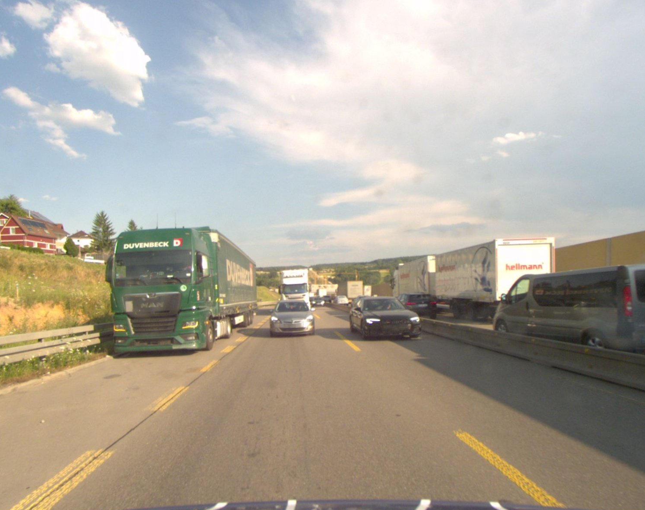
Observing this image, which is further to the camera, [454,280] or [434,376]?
[454,280]

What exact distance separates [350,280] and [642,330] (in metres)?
58.8

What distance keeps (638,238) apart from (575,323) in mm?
16935

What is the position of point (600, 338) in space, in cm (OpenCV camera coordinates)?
(520, 161, 774)

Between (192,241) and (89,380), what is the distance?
447cm

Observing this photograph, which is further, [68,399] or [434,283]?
[434,283]

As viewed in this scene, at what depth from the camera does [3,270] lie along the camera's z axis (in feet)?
122

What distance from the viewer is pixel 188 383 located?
753 cm

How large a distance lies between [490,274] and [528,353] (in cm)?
1024

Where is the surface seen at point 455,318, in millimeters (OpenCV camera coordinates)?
(7563, 3763, 23173)

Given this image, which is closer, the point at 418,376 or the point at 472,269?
the point at 418,376

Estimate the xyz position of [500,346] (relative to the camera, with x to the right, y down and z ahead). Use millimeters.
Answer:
(4275, 2249, 9712)

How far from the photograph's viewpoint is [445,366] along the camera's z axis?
8723 mm

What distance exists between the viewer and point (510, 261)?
1747 cm

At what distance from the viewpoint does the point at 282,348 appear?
12552 mm

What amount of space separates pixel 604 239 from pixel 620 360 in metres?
19.6

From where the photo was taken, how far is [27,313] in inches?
630

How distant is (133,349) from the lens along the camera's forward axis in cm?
1003

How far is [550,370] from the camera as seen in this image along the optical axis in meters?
7.69

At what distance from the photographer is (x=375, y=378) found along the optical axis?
766 centimetres

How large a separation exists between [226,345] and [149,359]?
10.6 ft

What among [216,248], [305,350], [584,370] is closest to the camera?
[584,370]

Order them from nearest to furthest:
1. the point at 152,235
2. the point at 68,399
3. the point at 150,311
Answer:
the point at 68,399
the point at 150,311
the point at 152,235
